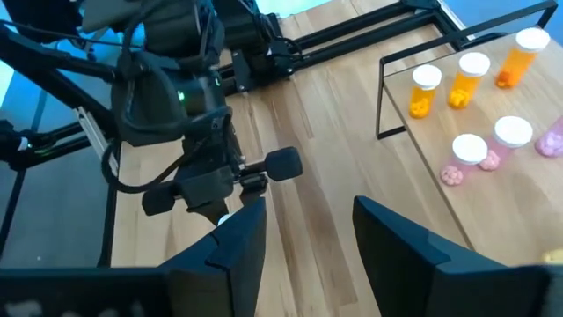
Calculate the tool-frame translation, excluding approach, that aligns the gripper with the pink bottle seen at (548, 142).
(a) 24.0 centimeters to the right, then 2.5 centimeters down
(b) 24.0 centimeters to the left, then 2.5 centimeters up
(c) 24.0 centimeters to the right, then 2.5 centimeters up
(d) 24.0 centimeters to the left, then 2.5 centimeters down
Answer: (a) 24.0 centimeters to the right, then 2.5 centimeters down
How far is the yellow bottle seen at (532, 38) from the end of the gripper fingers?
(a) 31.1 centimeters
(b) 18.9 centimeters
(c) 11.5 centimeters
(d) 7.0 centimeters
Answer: (a) 31.1 centimeters
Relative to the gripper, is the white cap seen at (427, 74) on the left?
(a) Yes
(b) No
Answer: (b) No
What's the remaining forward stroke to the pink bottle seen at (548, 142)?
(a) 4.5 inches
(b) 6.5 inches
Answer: (b) 6.5 inches
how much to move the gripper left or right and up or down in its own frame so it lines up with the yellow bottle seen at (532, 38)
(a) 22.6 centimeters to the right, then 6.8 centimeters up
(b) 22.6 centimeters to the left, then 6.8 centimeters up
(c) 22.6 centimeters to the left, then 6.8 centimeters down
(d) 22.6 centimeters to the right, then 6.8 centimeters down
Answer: (a) 22.6 centimeters to the right, then 6.8 centimeters up
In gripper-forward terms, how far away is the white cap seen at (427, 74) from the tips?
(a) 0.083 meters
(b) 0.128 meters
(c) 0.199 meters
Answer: (c) 0.199 meters
